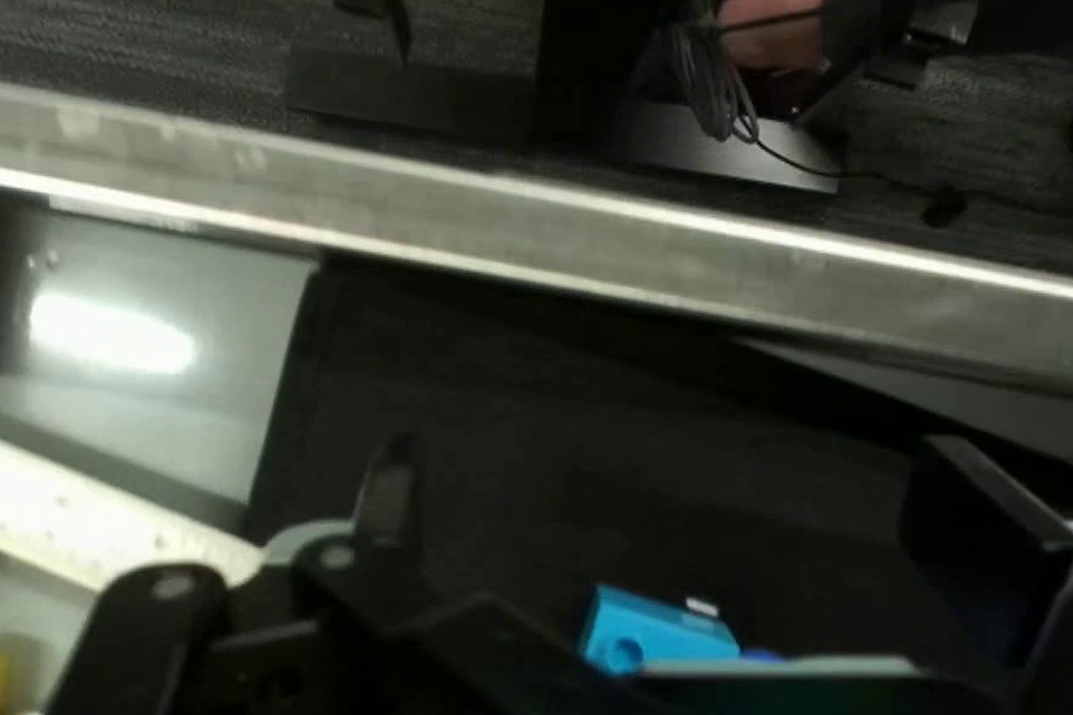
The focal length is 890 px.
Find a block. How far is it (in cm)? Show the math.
Pixel: (654, 629)
Endpoints: (584, 625), (780, 655)
Apparent span = √((780 − 584)² + (655 − 625)²) = 198 px
Physical span ≈ 5.3 cm
Distance = focal length × physical span / apparent span = 890 × 5.3 / 198 = 23.8 cm
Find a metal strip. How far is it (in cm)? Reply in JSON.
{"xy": [56, 500], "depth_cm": 22.8}
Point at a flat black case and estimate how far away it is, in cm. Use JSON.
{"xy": [576, 400], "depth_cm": 22.5}
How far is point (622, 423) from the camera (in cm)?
22.5
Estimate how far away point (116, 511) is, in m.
0.23
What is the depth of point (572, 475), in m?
0.23
